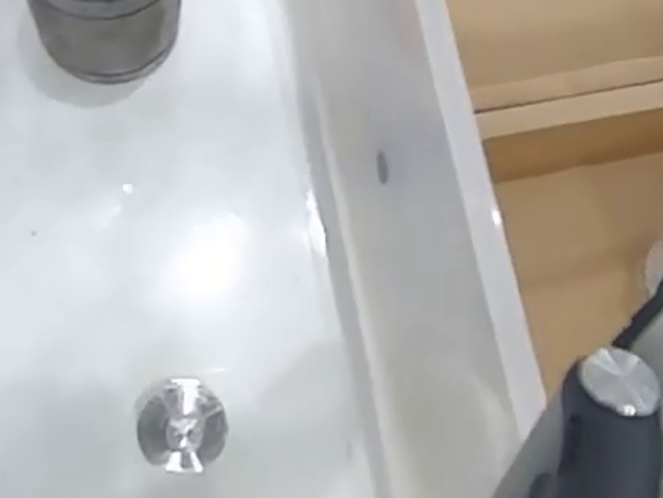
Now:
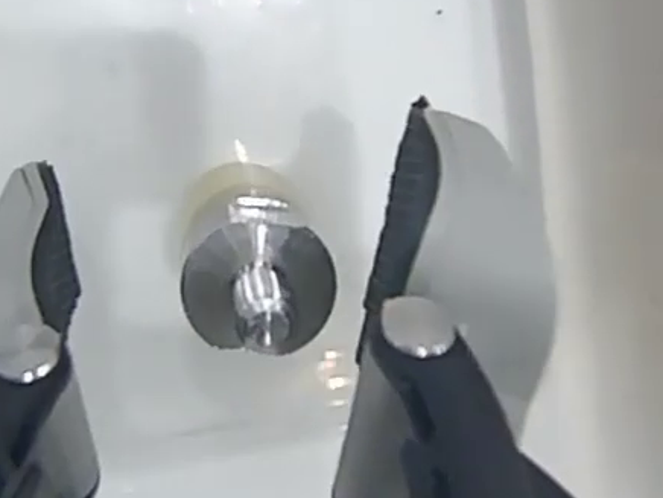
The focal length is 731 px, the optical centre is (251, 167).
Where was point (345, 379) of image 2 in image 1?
out of view
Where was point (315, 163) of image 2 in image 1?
[223, 374]
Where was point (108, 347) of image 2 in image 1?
out of view
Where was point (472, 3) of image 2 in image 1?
[317, 272]
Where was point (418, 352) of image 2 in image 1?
moved
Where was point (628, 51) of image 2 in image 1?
[389, 290]
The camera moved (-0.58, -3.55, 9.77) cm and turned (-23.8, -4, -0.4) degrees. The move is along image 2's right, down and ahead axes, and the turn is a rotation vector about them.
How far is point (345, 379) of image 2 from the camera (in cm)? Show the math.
In image 1: out of view, so can't triangulate
Depth by eye ≈ 17.2 cm
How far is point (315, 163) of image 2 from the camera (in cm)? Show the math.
In image 1: (223, 374)
Lens distortion: small
With the camera's turn undone = (223, 374) rotated by (23.8, 4, 0.4) degrees = (275, 64)
Parallax in y = 64 - 163 = -99 px
Pixels from centre = 64 - 167 = -103 px
Depth = (focal length * move down - pixels from centre * move ahead) / parallax = (731 * (-3.55) - (-103) * 9.77) / (-99) = (-2595.05 - (-1006.31)) / (-99) = -1588.74 / (-99) = 16.0 cm
